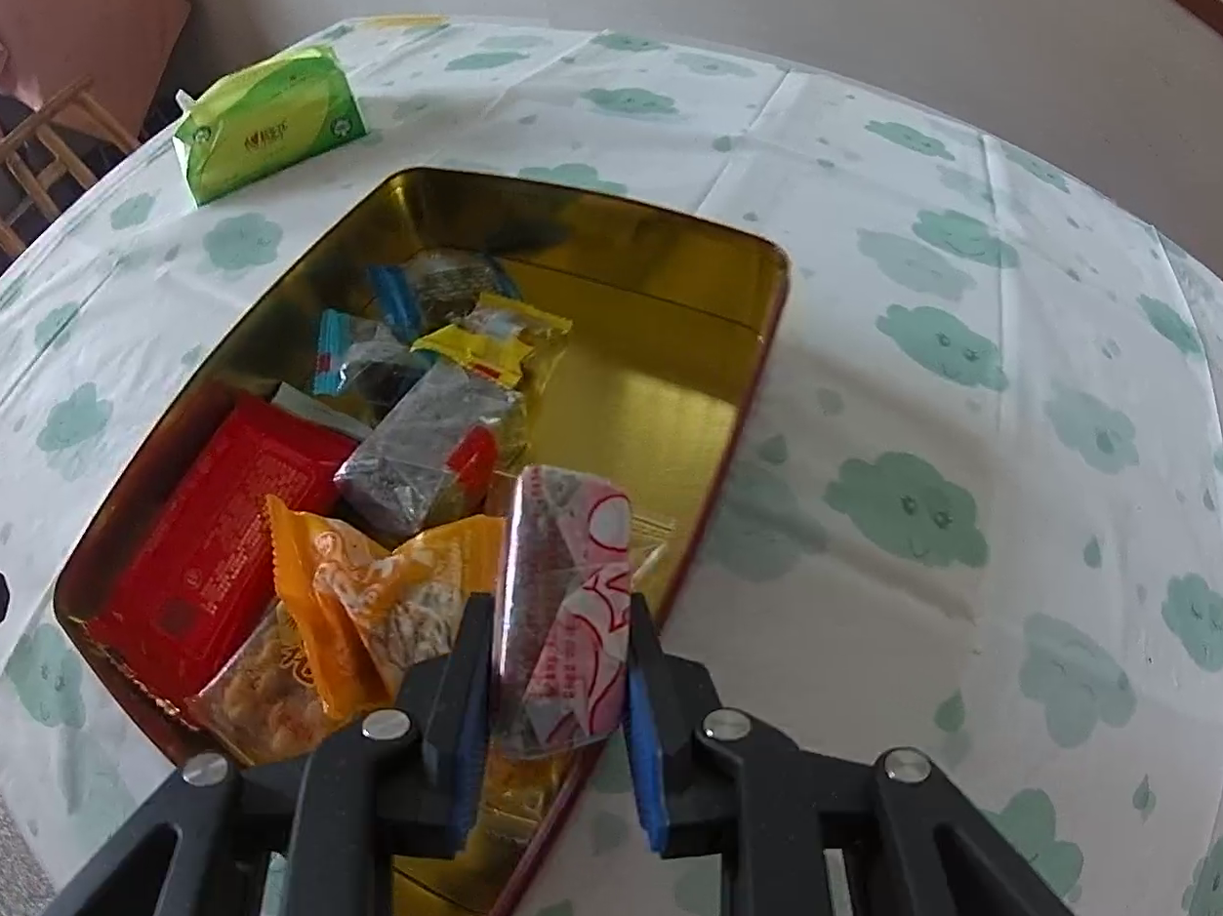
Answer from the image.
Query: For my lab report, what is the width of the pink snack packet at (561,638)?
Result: 2 centimetres
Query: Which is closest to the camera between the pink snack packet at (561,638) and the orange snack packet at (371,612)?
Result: the pink snack packet
